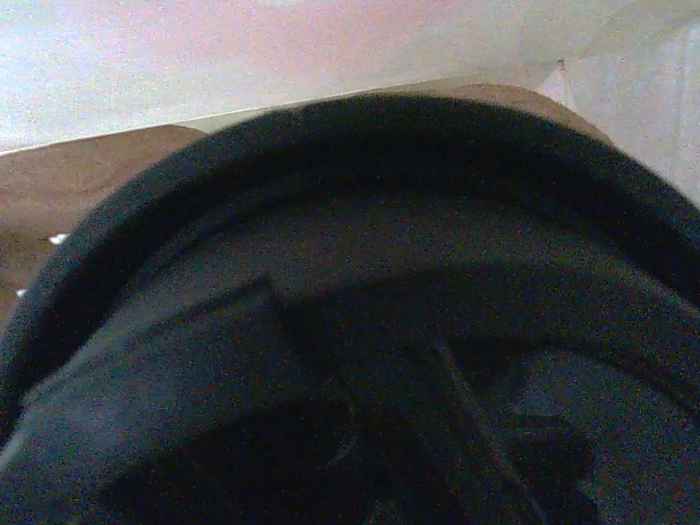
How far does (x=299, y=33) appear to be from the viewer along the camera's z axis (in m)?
0.15

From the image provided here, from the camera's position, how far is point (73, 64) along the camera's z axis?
0.16 metres

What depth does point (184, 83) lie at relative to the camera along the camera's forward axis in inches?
6.31

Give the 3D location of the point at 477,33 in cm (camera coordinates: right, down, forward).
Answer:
(4.5, -8.0, 15.5)

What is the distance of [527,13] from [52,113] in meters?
0.17

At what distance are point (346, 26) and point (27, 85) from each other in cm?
11.7

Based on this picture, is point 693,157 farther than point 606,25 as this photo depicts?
Yes

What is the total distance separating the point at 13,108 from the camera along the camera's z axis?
0.16m

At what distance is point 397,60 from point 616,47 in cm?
7.9

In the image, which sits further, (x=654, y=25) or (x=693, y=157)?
(x=693, y=157)

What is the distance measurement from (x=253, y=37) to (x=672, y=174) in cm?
17.2

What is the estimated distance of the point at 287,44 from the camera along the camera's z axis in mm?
155

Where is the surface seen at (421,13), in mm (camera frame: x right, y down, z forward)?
(25, -86, 152)

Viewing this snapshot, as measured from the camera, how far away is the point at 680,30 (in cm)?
15.5

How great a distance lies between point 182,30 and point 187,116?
2.9 centimetres

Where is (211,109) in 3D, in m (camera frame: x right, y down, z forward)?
(-0.051, -0.057, 0.165)

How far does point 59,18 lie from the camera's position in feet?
0.49

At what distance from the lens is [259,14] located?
151 millimetres

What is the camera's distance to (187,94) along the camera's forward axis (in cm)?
16.2

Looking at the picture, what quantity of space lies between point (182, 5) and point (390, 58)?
73 mm
